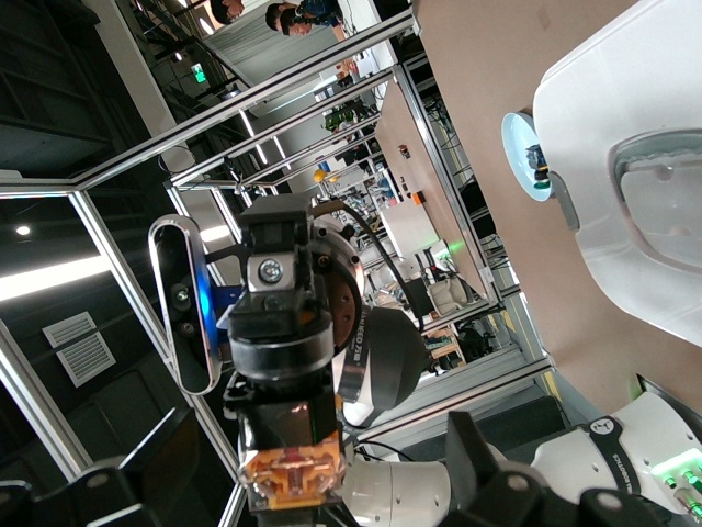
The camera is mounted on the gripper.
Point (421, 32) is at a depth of forty-eight inches.
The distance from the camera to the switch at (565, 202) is sixteen inches.
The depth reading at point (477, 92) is thirty-nine inches.
